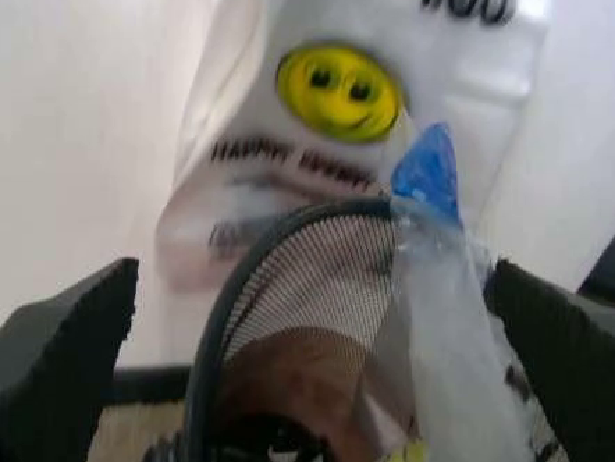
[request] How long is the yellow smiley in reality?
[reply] The estimate for the length of the yellow smiley is 107 millimeters.
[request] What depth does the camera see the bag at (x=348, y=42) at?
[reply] The z-distance from the camera to the bag at (x=348, y=42) is 382 millimeters.
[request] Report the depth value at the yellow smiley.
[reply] The z-distance from the camera to the yellow smiley is 400 millimeters.
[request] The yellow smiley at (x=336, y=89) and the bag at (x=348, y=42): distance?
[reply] The distance of the yellow smiley at (x=336, y=89) from the bag at (x=348, y=42) is about 31 millimeters.
